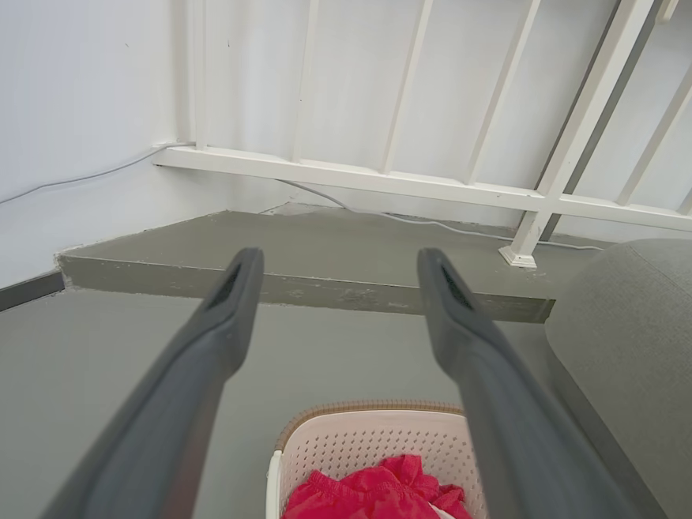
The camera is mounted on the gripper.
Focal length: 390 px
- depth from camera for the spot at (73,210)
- 0.639m
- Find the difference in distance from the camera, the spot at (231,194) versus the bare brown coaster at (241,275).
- I can't spot any bare brown coaster.
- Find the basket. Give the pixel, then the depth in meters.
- (366,436), 0.493m
